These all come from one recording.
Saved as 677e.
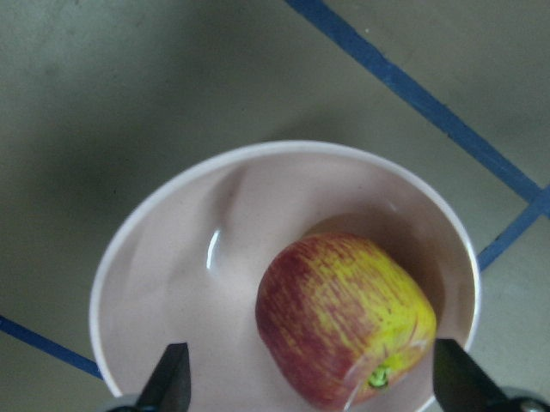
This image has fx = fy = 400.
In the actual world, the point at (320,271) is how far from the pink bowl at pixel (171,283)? approximately 0.081 m
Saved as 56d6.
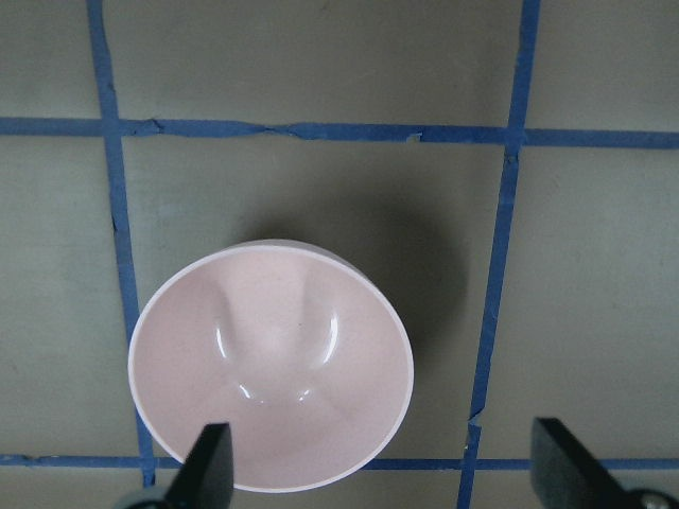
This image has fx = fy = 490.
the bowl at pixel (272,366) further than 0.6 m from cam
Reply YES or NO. NO
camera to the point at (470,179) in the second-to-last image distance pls approximately 0.211 m
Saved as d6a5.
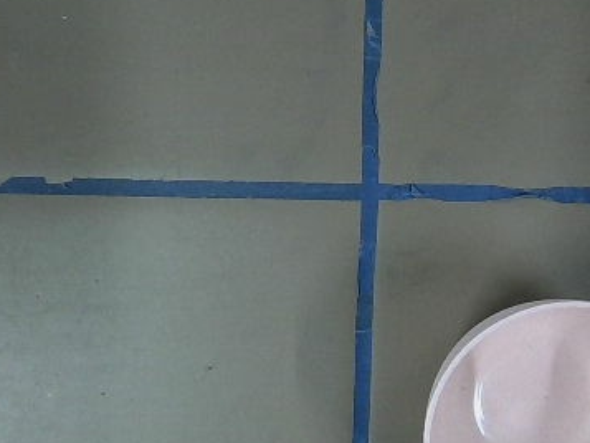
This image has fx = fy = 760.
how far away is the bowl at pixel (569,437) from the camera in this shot approximately 0.459 m
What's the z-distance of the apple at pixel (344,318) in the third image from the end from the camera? approximately 0.154 m
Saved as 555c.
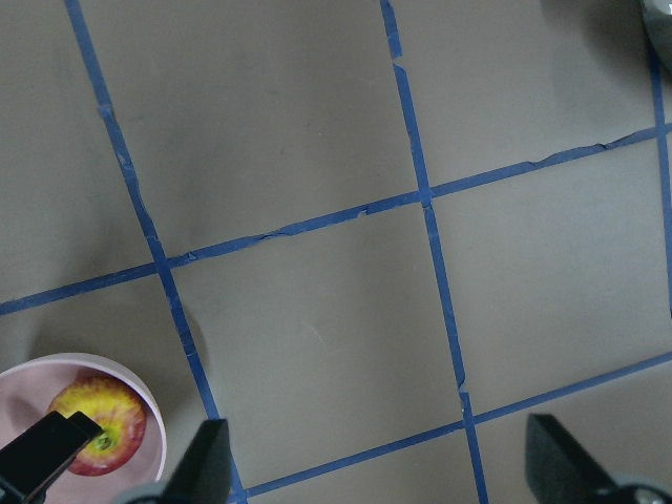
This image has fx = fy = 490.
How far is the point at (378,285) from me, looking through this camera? approximately 0.443 m
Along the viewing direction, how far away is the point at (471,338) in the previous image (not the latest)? approximately 0.406 m
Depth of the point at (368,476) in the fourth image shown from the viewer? approximately 0.483 m
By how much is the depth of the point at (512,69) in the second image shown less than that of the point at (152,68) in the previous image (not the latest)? 0.165 m
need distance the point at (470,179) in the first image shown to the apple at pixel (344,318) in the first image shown approximately 0.111 m
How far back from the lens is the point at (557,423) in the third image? approximately 0.460 m
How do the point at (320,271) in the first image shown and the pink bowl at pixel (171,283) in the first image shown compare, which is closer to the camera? the point at (320,271) in the first image shown
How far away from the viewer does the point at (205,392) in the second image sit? approximately 0.306 m
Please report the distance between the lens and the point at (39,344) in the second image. approximately 0.324 m
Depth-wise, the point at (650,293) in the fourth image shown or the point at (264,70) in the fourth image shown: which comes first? the point at (264,70) in the fourth image shown
